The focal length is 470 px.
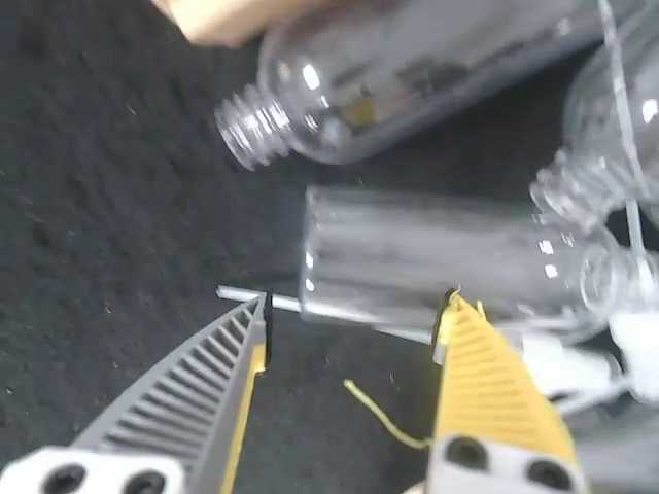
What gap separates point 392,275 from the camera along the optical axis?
0.142 m

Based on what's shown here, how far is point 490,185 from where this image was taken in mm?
162

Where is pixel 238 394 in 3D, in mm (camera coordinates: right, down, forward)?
(-17, 32, 99)

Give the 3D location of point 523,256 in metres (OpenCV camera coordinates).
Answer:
(0.063, 0.005, 0.143)

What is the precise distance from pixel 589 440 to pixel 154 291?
180mm

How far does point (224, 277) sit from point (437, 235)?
8.2cm

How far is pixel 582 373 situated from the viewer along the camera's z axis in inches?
6.80

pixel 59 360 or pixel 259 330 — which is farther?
pixel 59 360

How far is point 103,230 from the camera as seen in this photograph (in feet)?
0.571

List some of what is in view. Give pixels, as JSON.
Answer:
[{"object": "uncapped bottle", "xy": [412, 257]}]

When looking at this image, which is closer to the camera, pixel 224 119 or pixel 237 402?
pixel 237 402

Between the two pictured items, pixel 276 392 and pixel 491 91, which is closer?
pixel 491 91

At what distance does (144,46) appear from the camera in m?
0.153

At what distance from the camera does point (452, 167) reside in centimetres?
16.1

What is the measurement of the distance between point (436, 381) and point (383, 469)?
49 millimetres

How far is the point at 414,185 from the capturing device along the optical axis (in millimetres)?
163

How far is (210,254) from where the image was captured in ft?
0.575

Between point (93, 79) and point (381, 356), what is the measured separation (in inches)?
5.68
